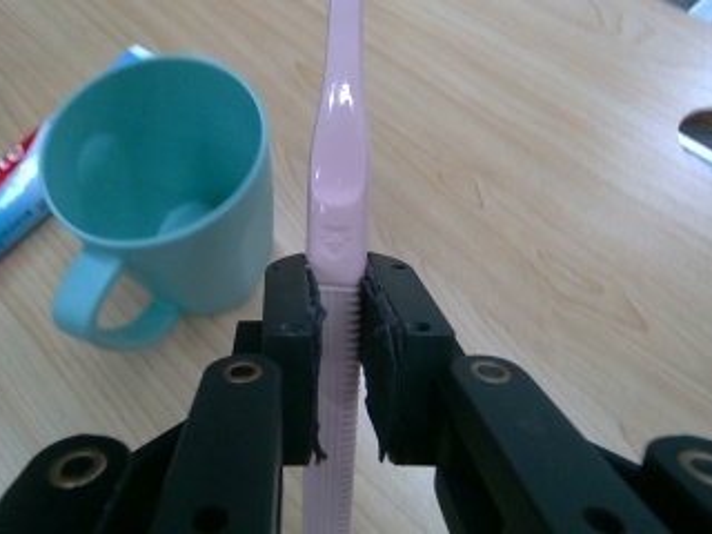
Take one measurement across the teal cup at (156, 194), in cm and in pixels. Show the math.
True size ≈ 11.9 cm
Edges: (143, 59), (170, 327)
Size in the image = √((170 − 143)² + (327 − 59)²) = 269 px
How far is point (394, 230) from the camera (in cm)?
27.0
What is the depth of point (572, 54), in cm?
31.3
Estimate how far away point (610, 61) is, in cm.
30.9
